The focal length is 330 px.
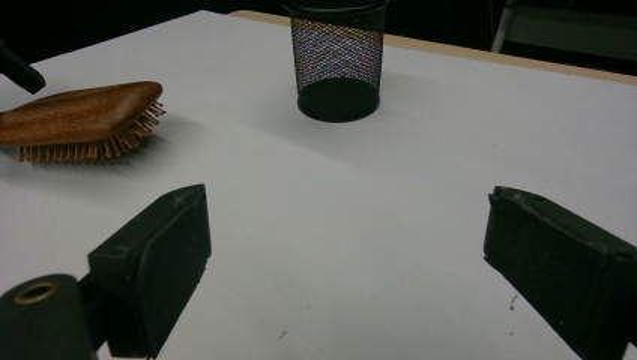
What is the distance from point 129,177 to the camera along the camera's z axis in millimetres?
260

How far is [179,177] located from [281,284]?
13.0 centimetres

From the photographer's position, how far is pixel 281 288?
0.182 m

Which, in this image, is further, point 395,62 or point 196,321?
point 395,62

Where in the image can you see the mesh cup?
[338,62]

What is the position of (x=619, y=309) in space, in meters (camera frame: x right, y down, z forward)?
(0.057, 0.025, 0.062)

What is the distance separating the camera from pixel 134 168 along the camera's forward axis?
0.882ft

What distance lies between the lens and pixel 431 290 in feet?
0.579

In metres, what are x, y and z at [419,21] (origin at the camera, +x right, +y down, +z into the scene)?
(0.583, -0.904, 1.860)

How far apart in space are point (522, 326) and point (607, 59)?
1586 millimetres

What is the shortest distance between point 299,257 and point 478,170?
0.498 feet

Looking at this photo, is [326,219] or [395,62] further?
[395,62]

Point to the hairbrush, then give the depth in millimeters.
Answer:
[80, 113], 259 millimeters

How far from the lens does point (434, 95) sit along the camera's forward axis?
33.3 centimetres

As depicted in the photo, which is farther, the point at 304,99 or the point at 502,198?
the point at 304,99

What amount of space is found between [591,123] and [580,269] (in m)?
0.294

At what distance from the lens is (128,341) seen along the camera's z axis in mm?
62

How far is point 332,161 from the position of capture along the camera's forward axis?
10.35 inches

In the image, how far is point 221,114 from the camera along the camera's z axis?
32.7 centimetres
